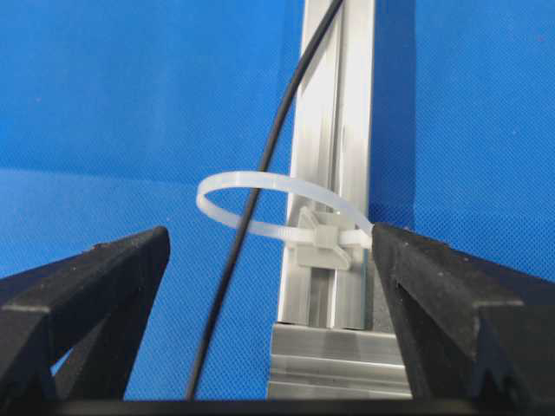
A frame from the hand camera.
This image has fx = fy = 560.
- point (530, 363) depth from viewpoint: 7.2 centimetres
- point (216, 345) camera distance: 21.7 centimetres
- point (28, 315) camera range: 8.3 centimetres
